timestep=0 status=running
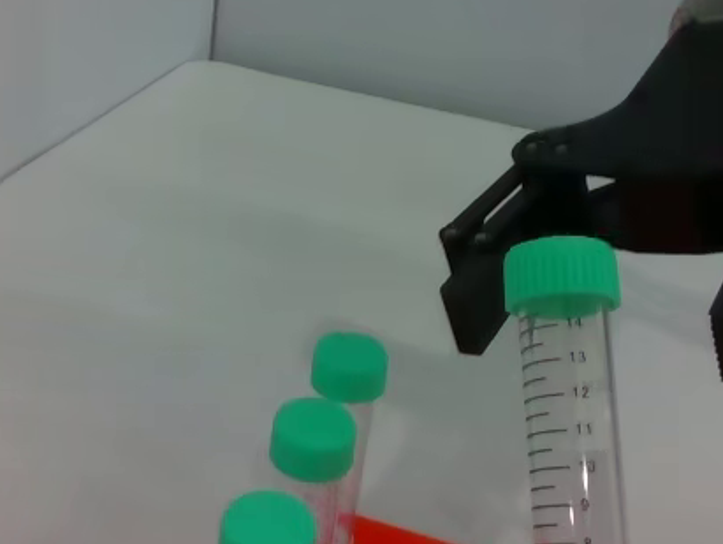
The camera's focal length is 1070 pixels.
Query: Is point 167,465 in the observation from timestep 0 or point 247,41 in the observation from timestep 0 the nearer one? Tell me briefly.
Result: Point 167,465 in the observation from timestep 0, I think.
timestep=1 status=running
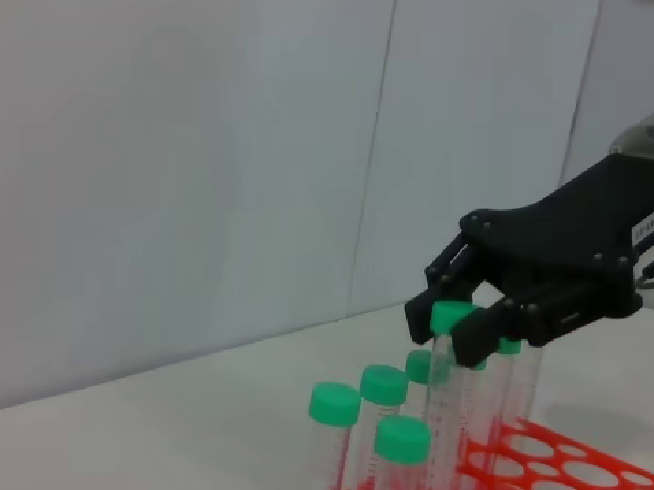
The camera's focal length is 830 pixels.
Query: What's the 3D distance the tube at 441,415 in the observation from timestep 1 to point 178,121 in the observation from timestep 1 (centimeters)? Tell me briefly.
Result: It's about 31.4 cm.
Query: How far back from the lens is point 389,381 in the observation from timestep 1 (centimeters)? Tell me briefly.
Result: The depth is 36.4 cm.
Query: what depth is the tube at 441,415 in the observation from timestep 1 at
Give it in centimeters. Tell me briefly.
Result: Maybe 36.0 cm.
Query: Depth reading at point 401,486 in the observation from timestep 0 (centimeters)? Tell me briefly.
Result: Around 43.3 cm.
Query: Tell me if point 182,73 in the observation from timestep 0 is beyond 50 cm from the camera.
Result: yes
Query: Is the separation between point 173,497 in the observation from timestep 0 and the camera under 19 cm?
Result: no
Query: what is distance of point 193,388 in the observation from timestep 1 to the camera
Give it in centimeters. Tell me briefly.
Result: Somewhere near 60.2 cm.
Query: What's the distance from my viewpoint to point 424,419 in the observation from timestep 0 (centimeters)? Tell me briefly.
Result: Roughly 47.5 cm.
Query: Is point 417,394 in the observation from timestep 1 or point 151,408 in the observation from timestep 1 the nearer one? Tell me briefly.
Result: Point 417,394 in the observation from timestep 1 is in front.
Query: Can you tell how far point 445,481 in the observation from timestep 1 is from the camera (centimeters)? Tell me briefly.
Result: The camera is 35.6 cm from point 445,481 in the observation from timestep 1.
